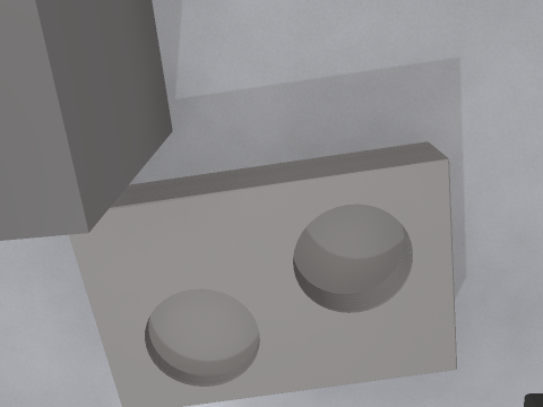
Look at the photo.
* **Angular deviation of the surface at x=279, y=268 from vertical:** 90°
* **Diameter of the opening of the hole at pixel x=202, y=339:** 3.9 centimeters
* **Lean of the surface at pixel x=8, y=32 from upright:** 90°
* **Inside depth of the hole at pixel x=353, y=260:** 1.2 centimeters
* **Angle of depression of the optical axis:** 70°
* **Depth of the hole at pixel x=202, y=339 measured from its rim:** 0.6 centimeters
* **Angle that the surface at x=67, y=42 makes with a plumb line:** 0°
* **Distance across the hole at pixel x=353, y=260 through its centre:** 3.9 centimeters
